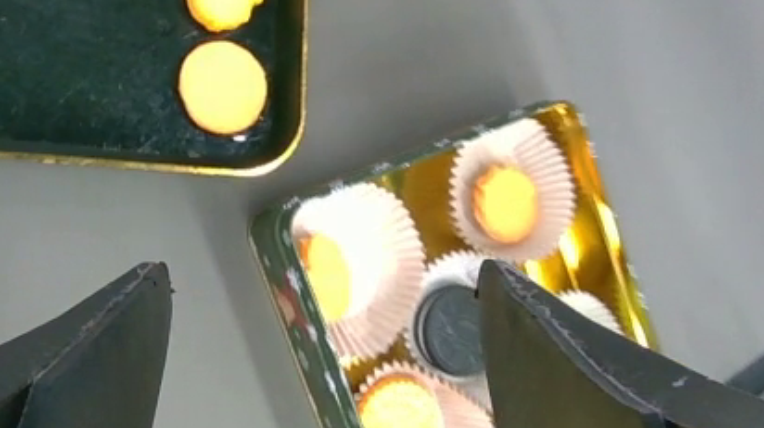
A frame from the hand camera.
Operator: If the camera wanted to lean toward the round orange cookie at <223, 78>, which way would it lean, right or left?
Robot: left
Operator: Which vertical rule-of-thirds line is the round orange cookie nearer to: right or left?
Robot: left
Operator: If you covered the half of the photo that does show the black tray at <41, 50>, which half would stay visible, left or right?
Robot: right
